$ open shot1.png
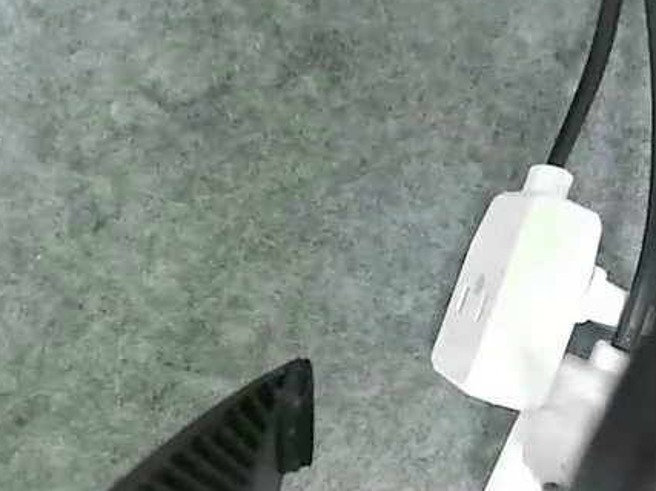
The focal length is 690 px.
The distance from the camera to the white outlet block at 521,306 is 156 millimetres.
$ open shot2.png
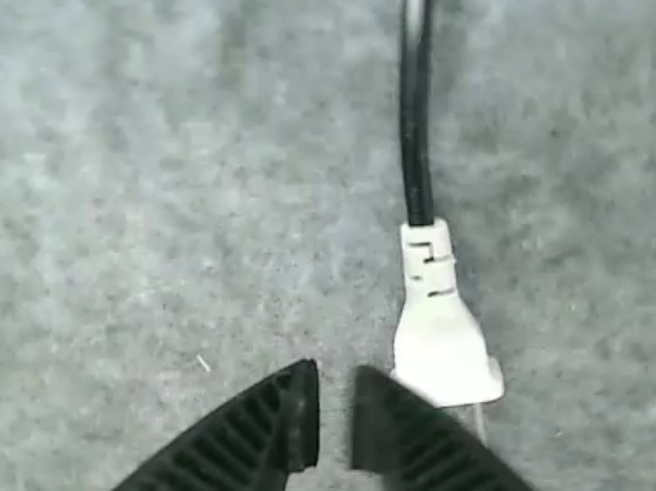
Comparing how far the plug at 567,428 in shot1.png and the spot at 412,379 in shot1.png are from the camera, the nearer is the plug at 567,428 in shot1.png.
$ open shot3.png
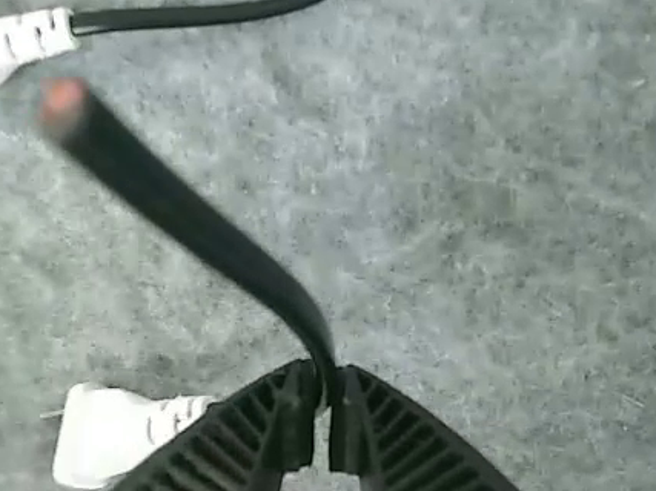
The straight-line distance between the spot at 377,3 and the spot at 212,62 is 42 millimetres.
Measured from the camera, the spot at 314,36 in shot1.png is 179 millimetres away.
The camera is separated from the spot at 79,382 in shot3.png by 179 millimetres.
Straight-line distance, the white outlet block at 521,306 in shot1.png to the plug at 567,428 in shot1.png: 32 millimetres.
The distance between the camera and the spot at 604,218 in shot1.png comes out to 182 millimetres.
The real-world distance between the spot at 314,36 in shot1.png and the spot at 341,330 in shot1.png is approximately 76 millimetres.
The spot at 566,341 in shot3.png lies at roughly 166 millimetres from the camera.
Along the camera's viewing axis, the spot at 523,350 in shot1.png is 158 millimetres out.
